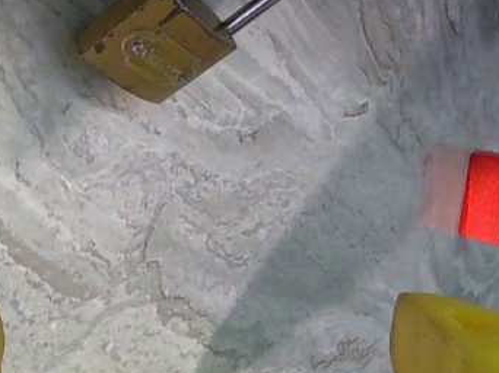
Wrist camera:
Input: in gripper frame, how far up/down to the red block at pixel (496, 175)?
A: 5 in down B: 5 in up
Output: A
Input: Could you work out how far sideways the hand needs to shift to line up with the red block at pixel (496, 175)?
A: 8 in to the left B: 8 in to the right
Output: B
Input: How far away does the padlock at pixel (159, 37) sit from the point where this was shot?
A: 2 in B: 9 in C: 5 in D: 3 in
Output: C
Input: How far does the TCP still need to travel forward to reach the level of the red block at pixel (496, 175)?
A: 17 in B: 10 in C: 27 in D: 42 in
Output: B
